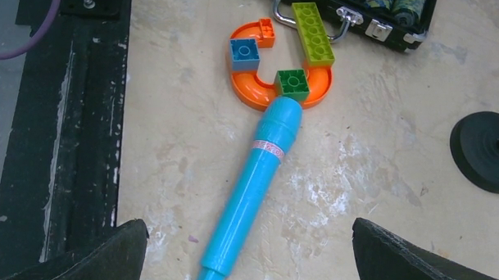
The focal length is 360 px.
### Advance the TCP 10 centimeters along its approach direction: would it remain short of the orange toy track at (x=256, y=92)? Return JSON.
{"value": true}

